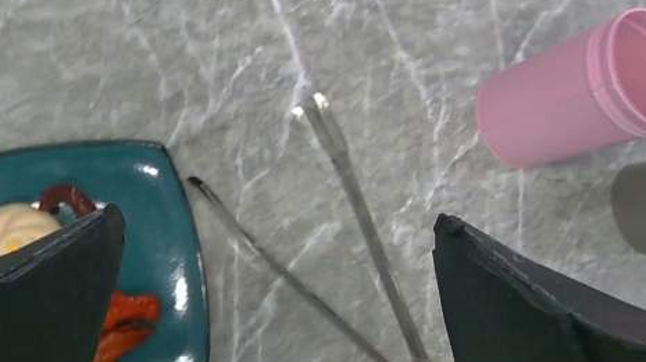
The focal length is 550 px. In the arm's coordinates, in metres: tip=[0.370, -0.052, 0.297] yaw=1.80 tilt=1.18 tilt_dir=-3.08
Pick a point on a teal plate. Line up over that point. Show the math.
Teal plate: at (128, 174)
Spot straight below the gripper: (151, 275)
Error right in the picture ≈ -0.023 m
Error up in the picture ≈ 0.070 m
Picture right, in the arm's axes = (cos(yaw), sin(yaw)) = (cos(1.80), sin(1.80)) = (-0.227, 0.974)
Picture up, in the arm's axes = (-sin(yaw), cos(yaw)) = (-0.974, -0.227)
Move = error right × picture right + error up × picture up = -0.023 × (-0.227, 0.974) + 0.070 × (-0.974, -0.227) = (-0.063, -0.038) m
Target = tip + move = (0.370, -0.052) + (-0.063, -0.038) = (0.307, -0.090) m
Length of the move = √((-0.063)² + (-0.038)²) = 0.074 m
Already lined up (within 0.02 m)? 0.074 ≥ 0.02, so no
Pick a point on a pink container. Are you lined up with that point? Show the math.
Pink container: at (539, 107)
Spot straight below the gripper: (151, 275)
Error right in the picture ≈ 0.314 m
Error up in the picture ≈ 0.154 m
Picture right, in the arm's axes = (cos(yaw), sin(yaw)) = (cos(1.80), sin(1.80)) = (-0.227, 0.974)
Picture up, in the arm's axes = (-sin(yaw), cos(yaw)) = (-0.974, -0.227)
Move = error right × picture right + error up × picture up = 0.314 × (-0.227, 0.974) + 0.154 × (-0.974, -0.227) = (-0.221, 0.271) m
Target = tip + move = (0.370, -0.052) + (-0.221, 0.271) = (0.149, 0.219) m
Length of the move = √((-0.221)² + 0.271²) = 0.350 m
Lined up (within 0.02 m)? 0.350 ≥ 0.02, so no
